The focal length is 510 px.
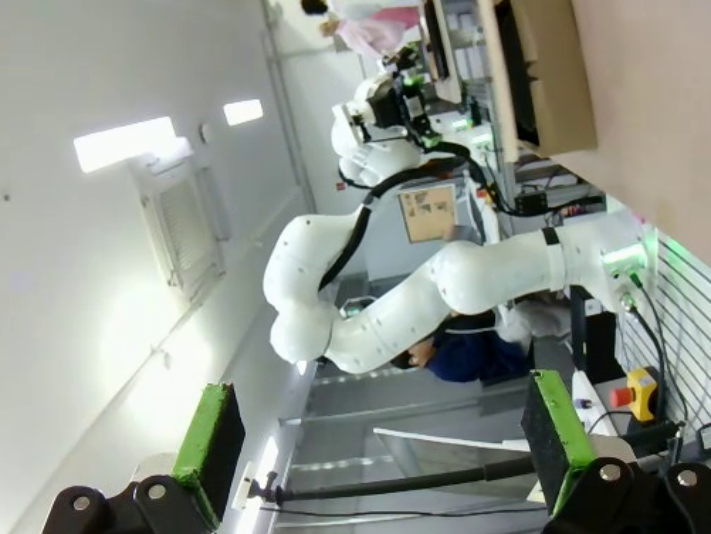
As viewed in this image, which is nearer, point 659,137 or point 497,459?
point 659,137

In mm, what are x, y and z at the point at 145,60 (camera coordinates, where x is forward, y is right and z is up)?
(2872, -1314, 1290)

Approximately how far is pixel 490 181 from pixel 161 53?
2.274m

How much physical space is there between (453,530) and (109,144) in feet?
12.355

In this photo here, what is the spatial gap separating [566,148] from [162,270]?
8.335 feet

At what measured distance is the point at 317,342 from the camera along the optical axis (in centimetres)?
94.0

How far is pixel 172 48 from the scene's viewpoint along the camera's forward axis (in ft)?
10.669

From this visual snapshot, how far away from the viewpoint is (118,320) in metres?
2.283

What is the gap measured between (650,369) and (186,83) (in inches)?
137.65

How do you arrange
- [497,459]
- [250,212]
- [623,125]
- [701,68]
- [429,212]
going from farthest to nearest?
[250,212], [429,212], [497,459], [623,125], [701,68]

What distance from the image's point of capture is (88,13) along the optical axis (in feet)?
7.486

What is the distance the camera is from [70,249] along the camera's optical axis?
2.012 m

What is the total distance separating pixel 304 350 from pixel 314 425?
3.523 metres

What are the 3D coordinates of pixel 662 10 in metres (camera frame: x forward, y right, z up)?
(0.377, 0.285, 0.236)

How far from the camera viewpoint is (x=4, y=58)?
166.2cm

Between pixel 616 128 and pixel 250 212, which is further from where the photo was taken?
pixel 250 212

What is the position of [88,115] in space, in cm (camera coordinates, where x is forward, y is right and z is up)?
(225.9, -132.8, 74.9)

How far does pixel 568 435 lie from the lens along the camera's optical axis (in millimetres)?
106

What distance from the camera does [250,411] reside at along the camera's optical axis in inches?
141.95

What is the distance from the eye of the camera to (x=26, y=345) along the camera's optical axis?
1.658m

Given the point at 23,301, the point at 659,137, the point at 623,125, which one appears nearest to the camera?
the point at 659,137

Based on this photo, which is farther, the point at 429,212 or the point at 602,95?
the point at 429,212

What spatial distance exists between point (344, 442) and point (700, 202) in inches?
153.26
